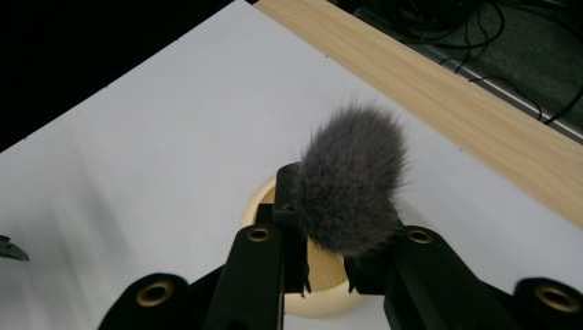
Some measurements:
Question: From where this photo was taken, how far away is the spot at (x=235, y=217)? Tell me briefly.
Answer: Somewhere near 0.309 m.

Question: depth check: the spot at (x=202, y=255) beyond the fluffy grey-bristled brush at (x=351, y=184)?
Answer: Yes.

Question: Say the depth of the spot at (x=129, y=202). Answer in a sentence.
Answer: The camera is 0.340 m from the spot at (x=129, y=202).

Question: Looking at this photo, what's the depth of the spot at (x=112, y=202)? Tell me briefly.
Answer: About 0.344 m from the camera.

